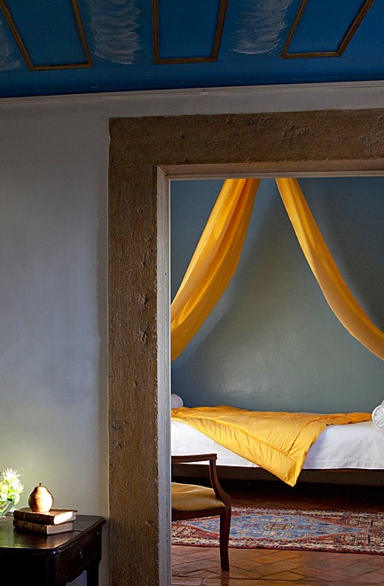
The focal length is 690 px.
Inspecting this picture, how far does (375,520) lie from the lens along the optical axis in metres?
5.35

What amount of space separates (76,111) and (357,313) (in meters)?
4.28

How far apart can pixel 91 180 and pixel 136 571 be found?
1.58m

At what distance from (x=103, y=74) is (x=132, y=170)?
388 mm

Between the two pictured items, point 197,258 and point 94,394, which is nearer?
point 94,394

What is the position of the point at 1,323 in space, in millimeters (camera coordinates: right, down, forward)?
(-796, 126, 2888)

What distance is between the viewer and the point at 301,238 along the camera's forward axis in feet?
20.6

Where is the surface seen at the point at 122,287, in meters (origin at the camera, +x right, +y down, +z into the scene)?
(-0.28, -0.02, 2.78)

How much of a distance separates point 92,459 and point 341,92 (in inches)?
69.9

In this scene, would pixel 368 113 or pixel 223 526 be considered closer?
pixel 368 113

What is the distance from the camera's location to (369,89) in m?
2.71

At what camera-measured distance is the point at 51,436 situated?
9.26ft

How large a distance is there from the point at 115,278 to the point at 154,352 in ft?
1.11

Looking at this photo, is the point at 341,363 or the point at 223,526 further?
the point at 341,363

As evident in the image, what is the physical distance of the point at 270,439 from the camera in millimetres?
5845

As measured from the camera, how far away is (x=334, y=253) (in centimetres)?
739

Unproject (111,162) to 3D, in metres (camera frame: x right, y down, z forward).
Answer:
(-0.33, -0.53, 2.82)

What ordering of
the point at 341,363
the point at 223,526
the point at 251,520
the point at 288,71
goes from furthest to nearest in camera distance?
the point at 341,363, the point at 251,520, the point at 223,526, the point at 288,71

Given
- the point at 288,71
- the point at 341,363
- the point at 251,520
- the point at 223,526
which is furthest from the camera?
the point at 341,363

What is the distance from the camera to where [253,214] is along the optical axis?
7.61 meters

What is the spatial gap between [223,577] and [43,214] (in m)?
2.53

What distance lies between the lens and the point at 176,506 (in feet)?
13.2

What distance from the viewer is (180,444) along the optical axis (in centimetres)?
605
